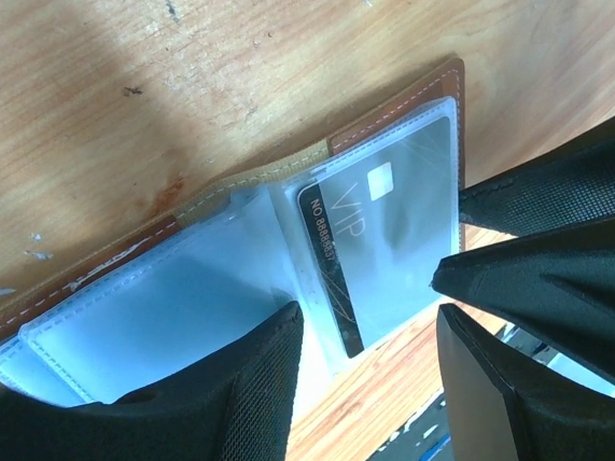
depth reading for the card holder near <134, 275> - 11.0 centimetres.
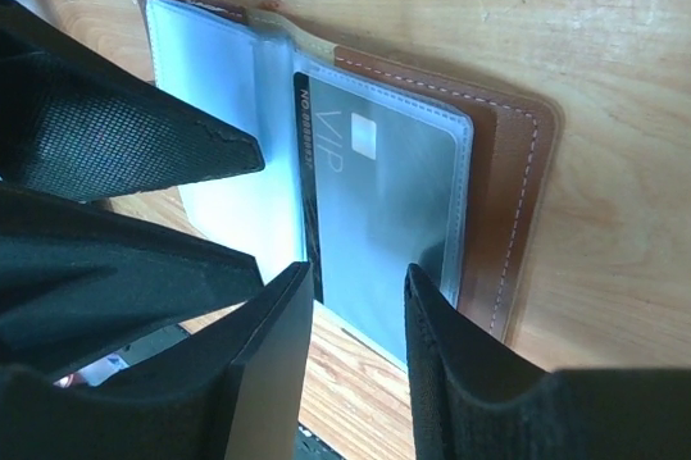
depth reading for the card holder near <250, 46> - 16.0 centimetres.
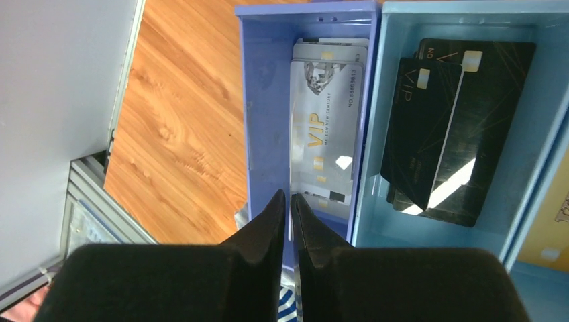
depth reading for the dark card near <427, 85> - 16.7 centimetres.
